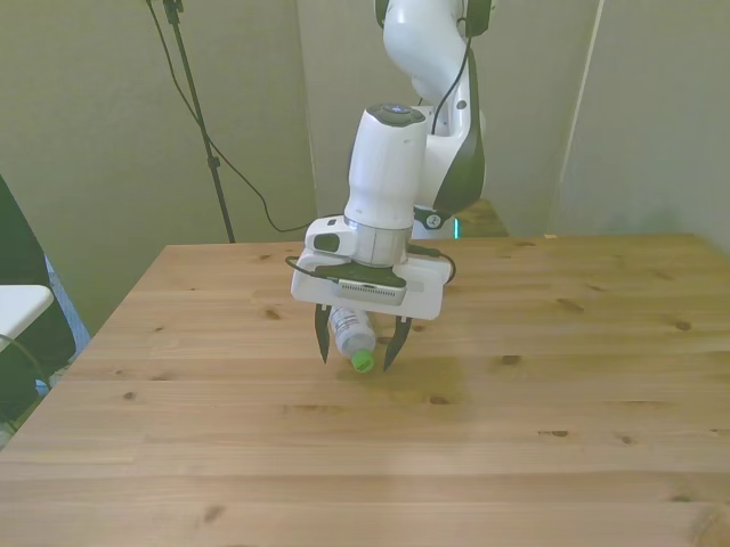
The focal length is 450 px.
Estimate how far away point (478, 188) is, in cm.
58.2
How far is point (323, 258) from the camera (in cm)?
56.0
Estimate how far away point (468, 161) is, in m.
0.567
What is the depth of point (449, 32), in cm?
63.1
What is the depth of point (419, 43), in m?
0.634
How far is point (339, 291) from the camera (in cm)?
58.7
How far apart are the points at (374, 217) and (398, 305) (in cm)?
13.4
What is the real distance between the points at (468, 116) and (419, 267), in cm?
22.0
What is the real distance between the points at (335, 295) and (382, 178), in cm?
17.4
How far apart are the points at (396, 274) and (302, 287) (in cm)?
12.4
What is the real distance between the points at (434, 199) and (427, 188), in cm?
2.0
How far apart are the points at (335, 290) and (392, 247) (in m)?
0.102
